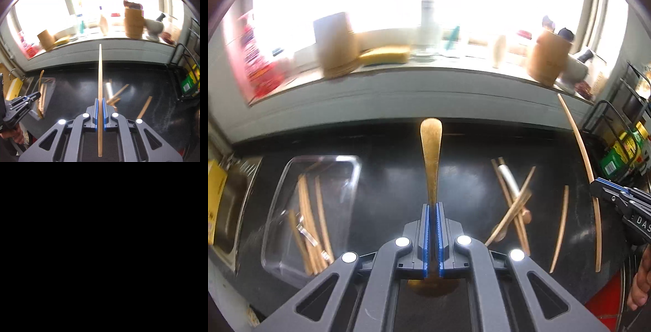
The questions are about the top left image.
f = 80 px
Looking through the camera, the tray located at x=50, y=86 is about 43 cm away.
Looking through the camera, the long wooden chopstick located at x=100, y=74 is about 14 cm away.
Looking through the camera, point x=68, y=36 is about 35 cm away.
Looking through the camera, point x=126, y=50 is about 34 cm away.
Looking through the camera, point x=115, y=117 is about 8 cm away.
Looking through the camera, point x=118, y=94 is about 33 cm away.
